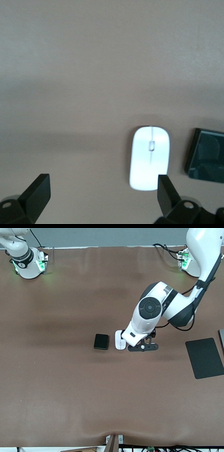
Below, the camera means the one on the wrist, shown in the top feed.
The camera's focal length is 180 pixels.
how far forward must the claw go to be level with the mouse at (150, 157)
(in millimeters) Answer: 112 millimeters more.
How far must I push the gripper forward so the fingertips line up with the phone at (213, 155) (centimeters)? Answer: 13.0 centimeters in the pointing direction.
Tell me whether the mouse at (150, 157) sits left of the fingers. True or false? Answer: false
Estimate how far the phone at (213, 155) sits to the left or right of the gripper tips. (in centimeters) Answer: Best guess: 16.9 centimeters to the right.
